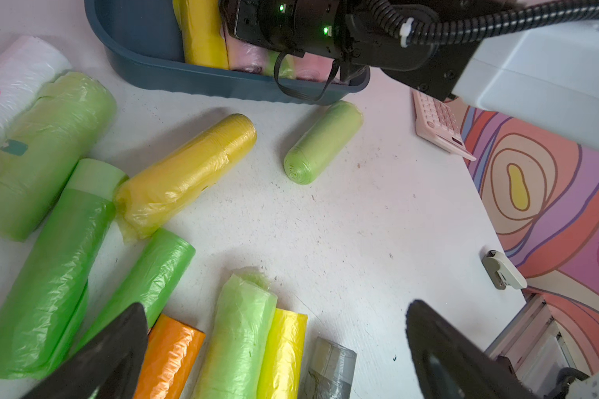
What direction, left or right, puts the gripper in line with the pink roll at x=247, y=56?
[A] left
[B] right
A
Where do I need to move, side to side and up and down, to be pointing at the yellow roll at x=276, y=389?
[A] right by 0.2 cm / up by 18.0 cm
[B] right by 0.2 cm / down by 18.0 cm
B
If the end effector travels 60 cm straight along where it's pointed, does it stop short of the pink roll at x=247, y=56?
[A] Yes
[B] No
B
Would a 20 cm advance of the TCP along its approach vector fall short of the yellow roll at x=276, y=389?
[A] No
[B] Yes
A
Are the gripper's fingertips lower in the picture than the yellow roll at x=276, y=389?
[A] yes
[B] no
B
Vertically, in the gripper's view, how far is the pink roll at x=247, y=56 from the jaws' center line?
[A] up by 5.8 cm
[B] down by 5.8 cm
A
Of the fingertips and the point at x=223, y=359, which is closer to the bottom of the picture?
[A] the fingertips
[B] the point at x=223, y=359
B
